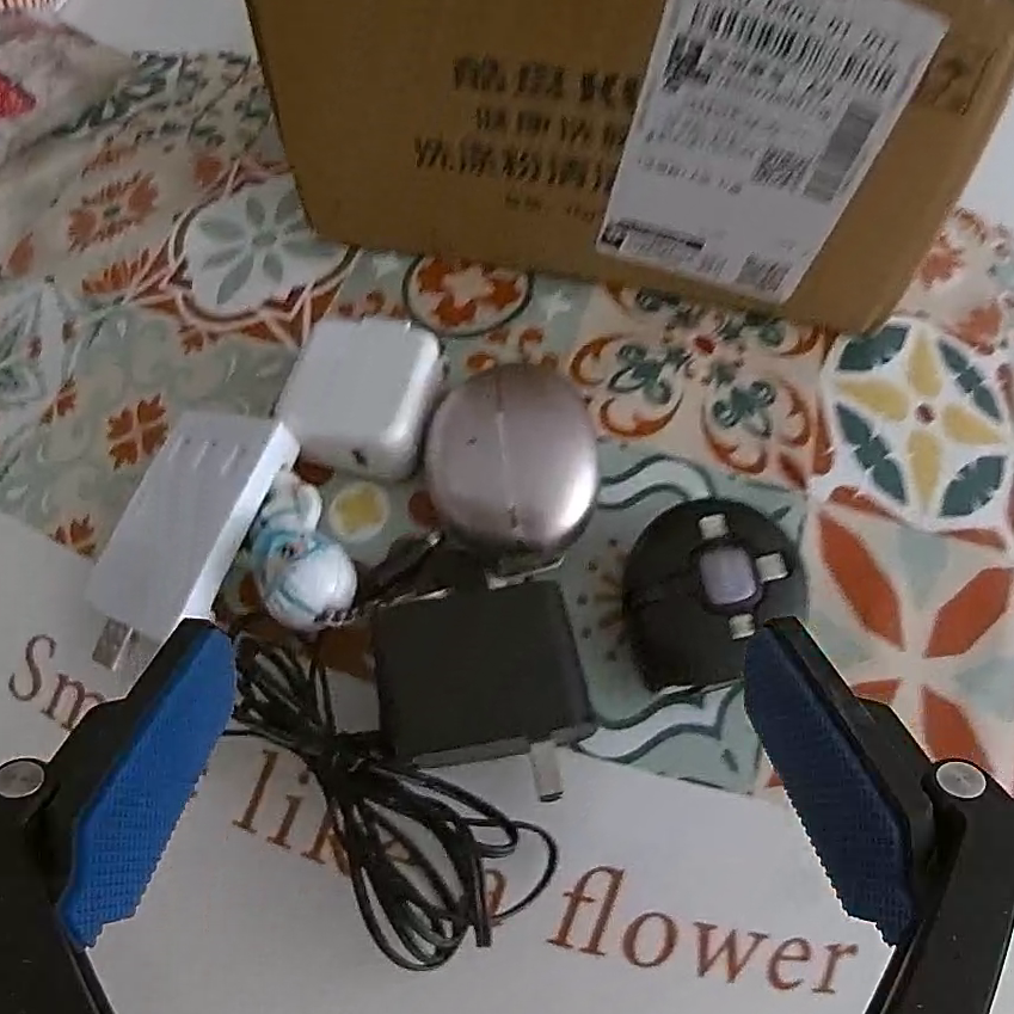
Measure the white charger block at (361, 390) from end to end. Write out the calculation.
Real size ≈ 4.9 cm
Endpoints: (337, 468), (384, 319)
Size in the image = √((384 - 337)² + (468 - 319)²) = 156 px
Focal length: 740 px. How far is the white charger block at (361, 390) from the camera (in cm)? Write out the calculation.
Distance = focal length × real size / size in the image = 740 × 4.9 / 156 = 23.2 cm
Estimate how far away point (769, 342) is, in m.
0.261
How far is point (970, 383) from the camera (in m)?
0.250
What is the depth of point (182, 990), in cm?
15.1
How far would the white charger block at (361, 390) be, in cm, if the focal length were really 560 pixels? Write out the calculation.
Distance = focal length × real size / size in the image = 560 × 4.9 / 156 = 17.6 cm
